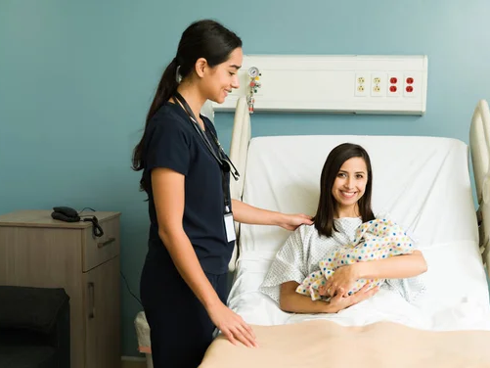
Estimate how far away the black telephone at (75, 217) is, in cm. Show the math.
Edge pixels: (52, 208), (102, 230)
True size across the view ≈ 23.3 cm
Apparent size = √((102 - 52)² + (230 - 208)²) = 55 px
Focal length ≈ 570 px
Distance = focal length × true size / apparent size = 570 × 23.3 / 55 = 241.5 cm
